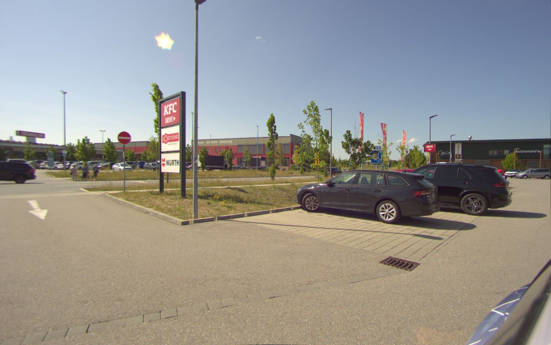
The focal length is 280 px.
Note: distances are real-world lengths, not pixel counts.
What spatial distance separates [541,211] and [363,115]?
16.0m

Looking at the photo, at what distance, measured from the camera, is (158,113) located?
541 inches

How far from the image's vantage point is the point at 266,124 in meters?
27.7

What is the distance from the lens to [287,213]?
9.35 m

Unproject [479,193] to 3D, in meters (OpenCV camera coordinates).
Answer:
(7.20, 0.80, 9.86)

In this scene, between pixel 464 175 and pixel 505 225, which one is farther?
pixel 464 175

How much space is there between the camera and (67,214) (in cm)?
831

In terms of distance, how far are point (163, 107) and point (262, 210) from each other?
25.2 feet

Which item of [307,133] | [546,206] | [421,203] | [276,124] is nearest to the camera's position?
[421,203]

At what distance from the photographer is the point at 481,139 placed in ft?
261

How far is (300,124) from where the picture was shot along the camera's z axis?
18033mm

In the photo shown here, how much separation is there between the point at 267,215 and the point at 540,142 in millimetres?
98126

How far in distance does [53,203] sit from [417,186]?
1221 centimetres

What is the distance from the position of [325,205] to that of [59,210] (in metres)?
8.37

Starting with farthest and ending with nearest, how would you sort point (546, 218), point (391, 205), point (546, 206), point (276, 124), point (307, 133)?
point (276, 124) → point (307, 133) → point (546, 206) → point (546, 218) → point (391, 205)

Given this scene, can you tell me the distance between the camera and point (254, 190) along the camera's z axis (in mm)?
18770

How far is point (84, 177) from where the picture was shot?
27872 millimetres

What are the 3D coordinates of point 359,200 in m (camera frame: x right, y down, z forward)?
(2.65, 0.91, 8.60)

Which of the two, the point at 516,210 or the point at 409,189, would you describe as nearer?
the point at 409,189

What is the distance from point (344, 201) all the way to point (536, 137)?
9417cm

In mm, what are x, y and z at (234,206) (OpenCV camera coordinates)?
(-1330, 1277, 10124)

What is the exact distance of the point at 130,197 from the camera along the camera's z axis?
1219cm

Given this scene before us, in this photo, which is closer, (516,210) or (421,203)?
(421,203)
